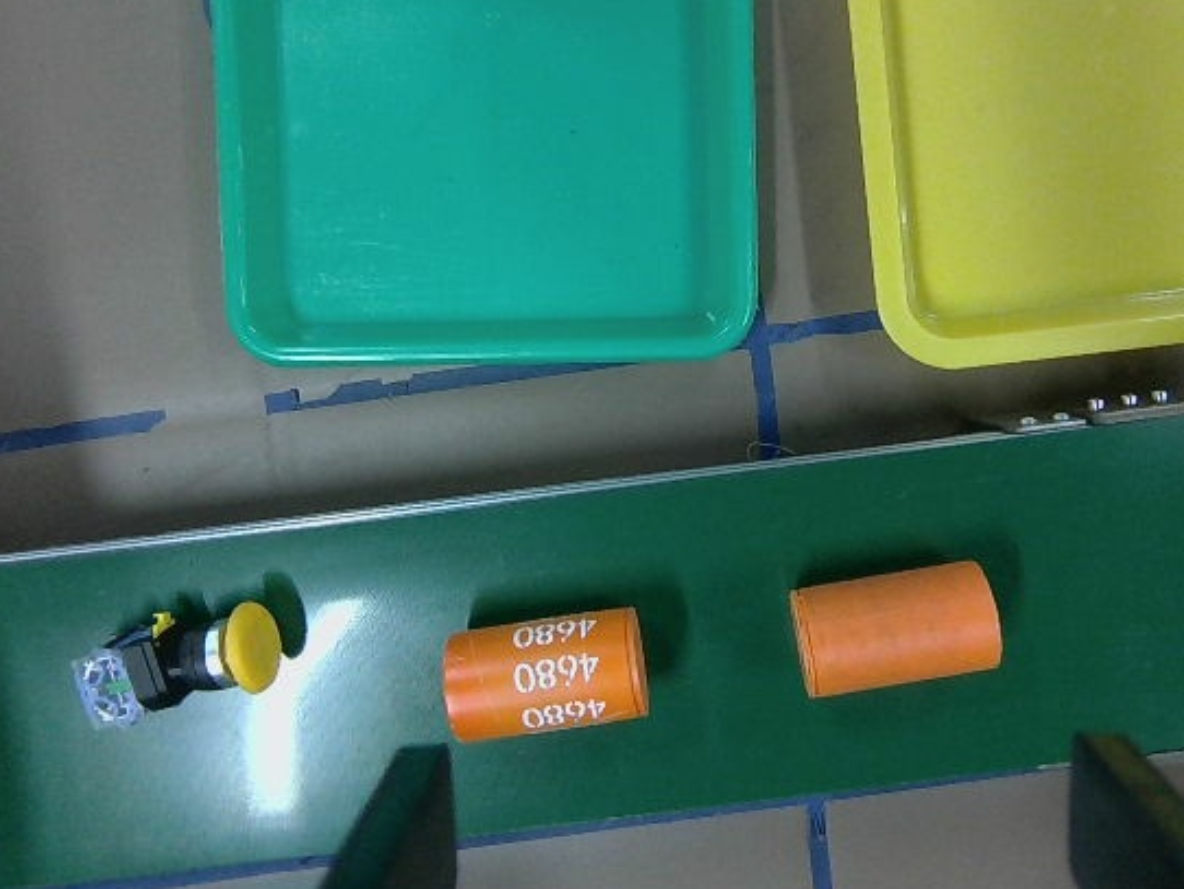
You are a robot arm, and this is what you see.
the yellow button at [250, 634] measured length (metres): 0.037
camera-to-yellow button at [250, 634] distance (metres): 0.442
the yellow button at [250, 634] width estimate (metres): 0.024
